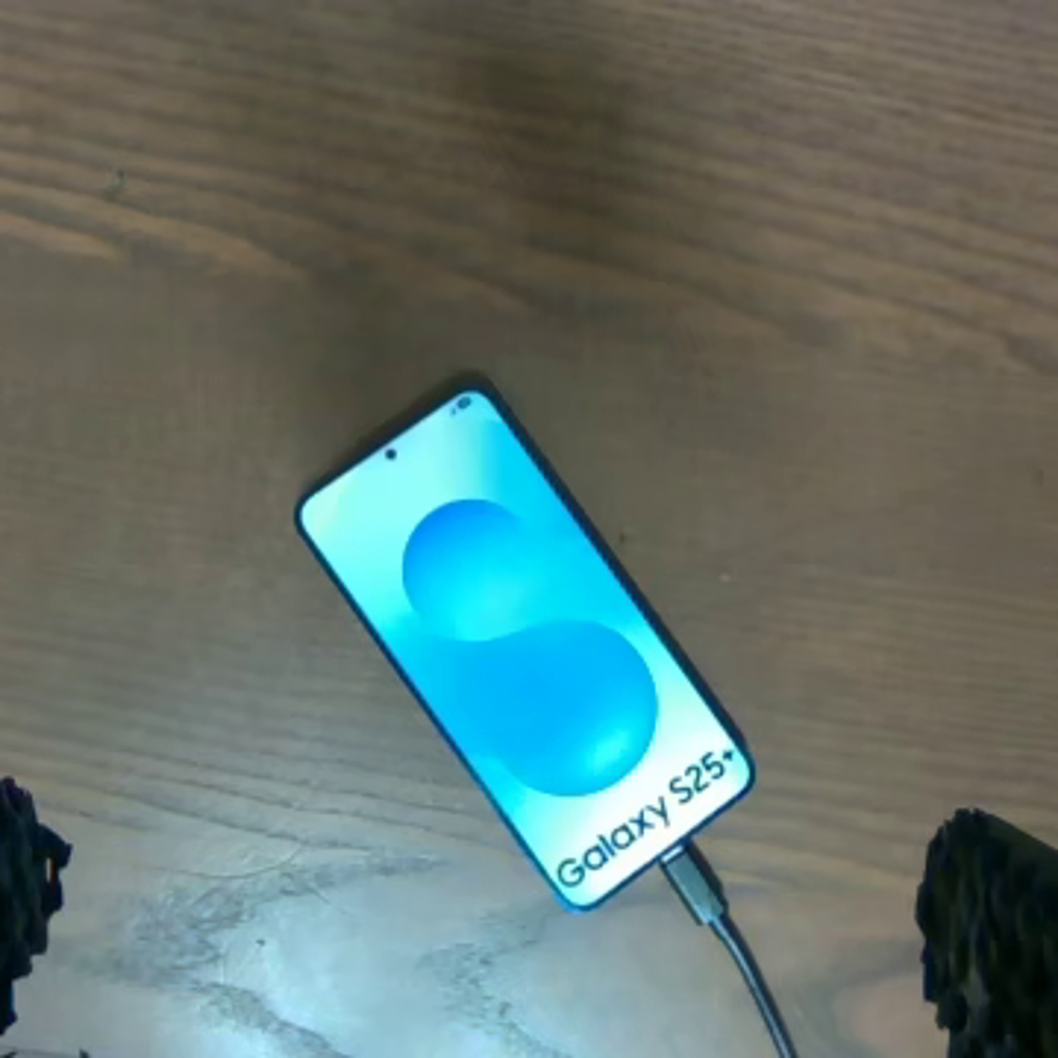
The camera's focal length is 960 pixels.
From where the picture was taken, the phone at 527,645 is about 29.9 cm away.
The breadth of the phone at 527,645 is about 7.4 cm.
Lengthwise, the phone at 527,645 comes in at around 16.1 cm.
